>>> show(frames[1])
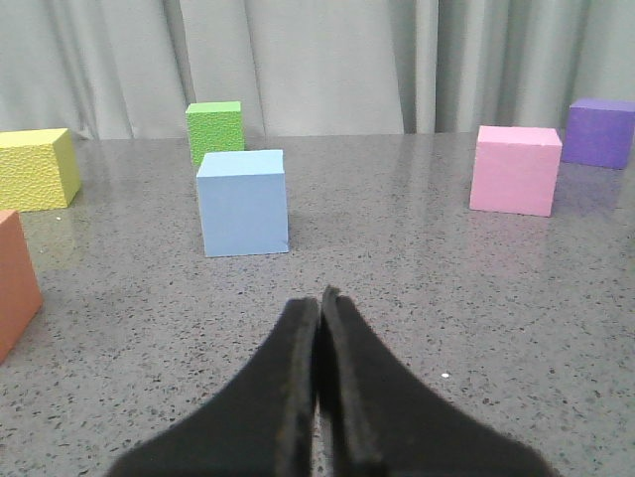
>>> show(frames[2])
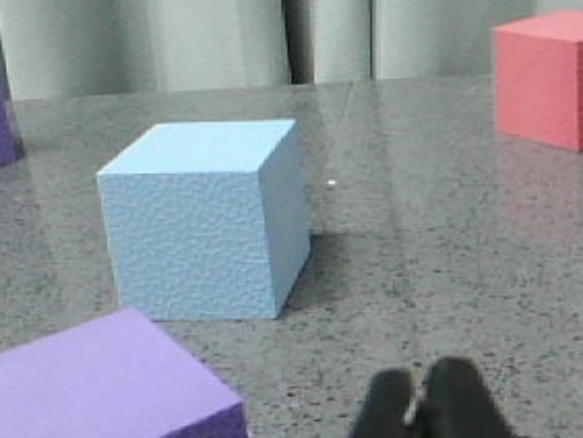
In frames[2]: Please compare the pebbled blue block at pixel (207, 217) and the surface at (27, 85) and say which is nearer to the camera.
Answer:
the pebbled blue block at pixel (207, 217)
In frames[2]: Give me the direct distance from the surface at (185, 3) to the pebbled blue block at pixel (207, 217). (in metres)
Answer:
0.369 m
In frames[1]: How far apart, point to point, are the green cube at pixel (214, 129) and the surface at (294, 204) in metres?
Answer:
0.168 m
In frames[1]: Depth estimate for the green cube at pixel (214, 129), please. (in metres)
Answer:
0.550 m
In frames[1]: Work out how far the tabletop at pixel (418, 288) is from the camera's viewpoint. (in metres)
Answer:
0.302 m
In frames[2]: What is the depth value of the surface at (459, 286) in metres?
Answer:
0.394 m
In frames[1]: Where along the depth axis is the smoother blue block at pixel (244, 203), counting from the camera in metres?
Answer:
0.335 m
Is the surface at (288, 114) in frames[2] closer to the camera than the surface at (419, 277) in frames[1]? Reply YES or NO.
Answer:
NO
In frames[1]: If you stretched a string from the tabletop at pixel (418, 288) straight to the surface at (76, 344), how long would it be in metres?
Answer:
0.196 m
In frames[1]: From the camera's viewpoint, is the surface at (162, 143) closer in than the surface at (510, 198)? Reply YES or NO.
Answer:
NO
